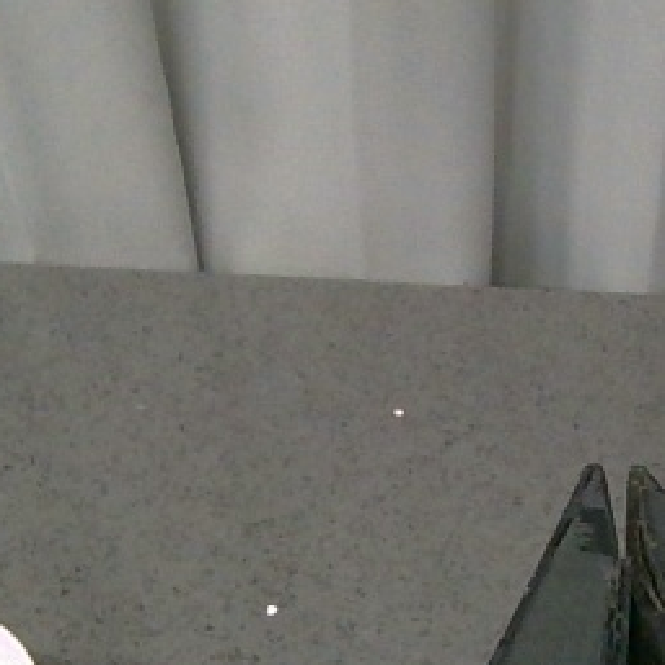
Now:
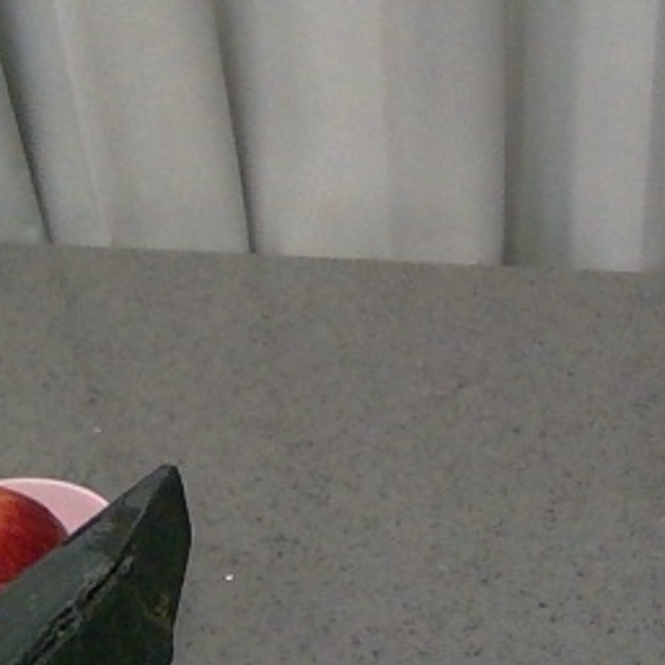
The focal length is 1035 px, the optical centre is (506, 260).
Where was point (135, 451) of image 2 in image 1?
[59, 535]
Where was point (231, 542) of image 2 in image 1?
[176, 660]
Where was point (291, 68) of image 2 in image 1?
[243, 60]
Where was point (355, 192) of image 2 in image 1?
[321, 204]
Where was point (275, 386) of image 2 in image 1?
[228, 446]
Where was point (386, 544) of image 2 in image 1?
[365, 661]
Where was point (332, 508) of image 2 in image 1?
[298, 610]
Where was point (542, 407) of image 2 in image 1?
[545, 470]
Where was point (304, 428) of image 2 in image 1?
[262, 501]
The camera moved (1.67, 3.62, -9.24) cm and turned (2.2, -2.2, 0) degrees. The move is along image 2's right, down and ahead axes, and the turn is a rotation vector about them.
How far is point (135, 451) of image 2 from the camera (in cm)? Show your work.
Match in image 1: (59, 535)
Lens distortion: small
Without the rotation = (59, 535) rotated by (-2.2, 2.2, 0) degrees = (101, 573)
Disparity in y = 573 - 451 = 122 px
Pixels from centre = 573 - 260 = 313 px
Depth = (focal length * move down - pixels from centre * move ahead) / disparity = (1035 * 3.62 - 313 * (-9.24)) / 122 = (3746.7 - (-2892.12)) / 122 = 6638.82 / 122 = 54.4 cm
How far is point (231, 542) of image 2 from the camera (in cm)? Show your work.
Match in image 1: (176, 660)
Lens distortion: small
Without the rotation = (176, 660) rotated by (-2.2, 2.2, 0) degrees = (214, 701)
Disparity in y = 701 - 542 = 159 px
Pixels from centre = 701 - 260 = 441 px
Depth = (focal length * move down - pixels from centre * move ahead) / disparity = (1035 * 3.62 - 441 * (-9.24)) / 159 = (3746.7 - (-4074.84)) / 159 = 7821.54 / 159 = 49.2 cm
